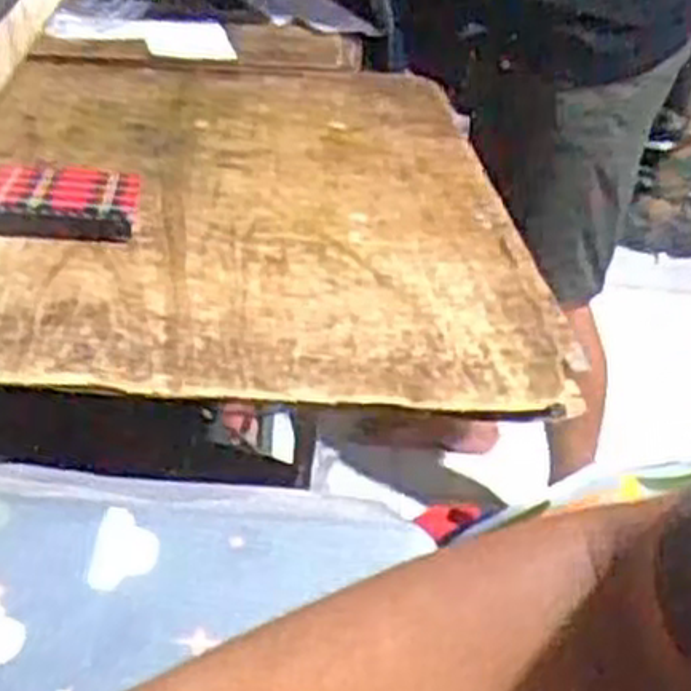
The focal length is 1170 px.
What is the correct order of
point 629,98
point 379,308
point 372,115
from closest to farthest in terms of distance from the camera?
point 379,308 < point 372,115 < point 629,98

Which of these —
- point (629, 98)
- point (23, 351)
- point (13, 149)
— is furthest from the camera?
point (629, 98)

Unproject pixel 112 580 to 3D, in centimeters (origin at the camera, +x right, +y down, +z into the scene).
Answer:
(-9.4, 9.5, 46.3)

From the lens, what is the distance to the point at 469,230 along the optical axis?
3.181ft

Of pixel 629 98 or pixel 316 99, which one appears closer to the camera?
pixel 316 99

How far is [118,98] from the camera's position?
121.1 cm

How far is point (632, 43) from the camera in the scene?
173.1cm

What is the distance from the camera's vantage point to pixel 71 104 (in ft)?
3.825

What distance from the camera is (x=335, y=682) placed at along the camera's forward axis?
1.046ft

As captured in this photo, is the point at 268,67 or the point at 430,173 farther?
the point at 268,67

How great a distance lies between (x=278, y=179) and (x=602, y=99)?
26.34 inches

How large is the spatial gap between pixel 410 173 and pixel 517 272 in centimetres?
23.2

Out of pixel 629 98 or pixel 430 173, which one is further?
pixel 629 98

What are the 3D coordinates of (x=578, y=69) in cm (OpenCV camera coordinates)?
(32.9, -39.3, 174.2)

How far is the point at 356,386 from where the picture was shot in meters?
0.689

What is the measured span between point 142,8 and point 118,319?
78.3cm

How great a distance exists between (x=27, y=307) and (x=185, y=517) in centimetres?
26.5

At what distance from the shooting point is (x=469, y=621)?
0.332 meters

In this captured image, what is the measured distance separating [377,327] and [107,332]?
6.91 inches

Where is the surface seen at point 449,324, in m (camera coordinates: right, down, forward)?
(0.067, -0.013, 0.785)

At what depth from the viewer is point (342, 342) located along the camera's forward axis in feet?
2.429

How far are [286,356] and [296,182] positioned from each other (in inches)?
13.14

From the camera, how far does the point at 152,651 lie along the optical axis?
42.6cm
